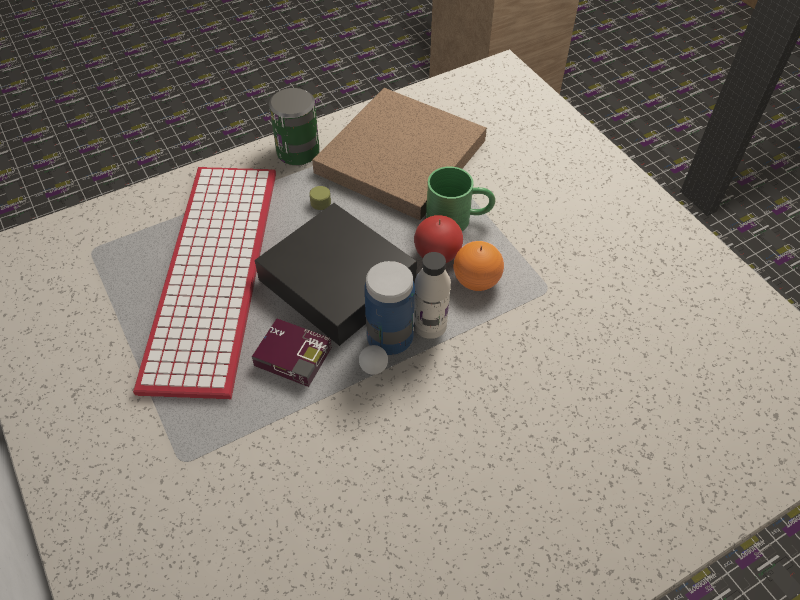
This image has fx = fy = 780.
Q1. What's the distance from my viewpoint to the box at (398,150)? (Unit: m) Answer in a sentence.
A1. The estimated depth of the box at (398,150) from the camera is 1.30 m.

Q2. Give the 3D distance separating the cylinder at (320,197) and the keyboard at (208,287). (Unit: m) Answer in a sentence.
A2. The real-world distance between the cylinder at (320,197) and the keyboard at (208,287) is approximately 0.23 m.

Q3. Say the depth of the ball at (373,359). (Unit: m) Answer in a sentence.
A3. The depth of the ball at (373,359) is 1.04 m.

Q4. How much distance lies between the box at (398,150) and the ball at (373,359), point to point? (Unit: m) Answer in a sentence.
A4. The ball at (373,359) lies at a distance from the box at (398,150) of about 0.42 m.

